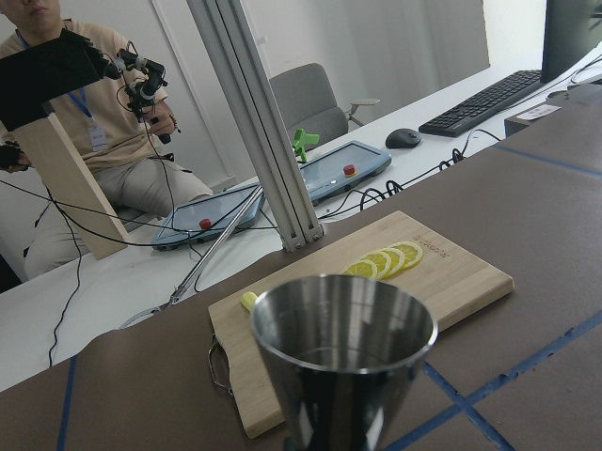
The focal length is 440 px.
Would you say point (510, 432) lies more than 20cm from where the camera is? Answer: yes
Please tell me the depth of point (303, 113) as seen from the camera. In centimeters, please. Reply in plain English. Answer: 225.6cm, roughly.
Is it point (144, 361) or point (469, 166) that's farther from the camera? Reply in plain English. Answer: Point (469, 166) is further.
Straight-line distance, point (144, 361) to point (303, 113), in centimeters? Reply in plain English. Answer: Close to 184.3cm.
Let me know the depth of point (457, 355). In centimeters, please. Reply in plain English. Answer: Maybe 44.2cm.
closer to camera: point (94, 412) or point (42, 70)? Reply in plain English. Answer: Point (94, 412) is the nearer one.
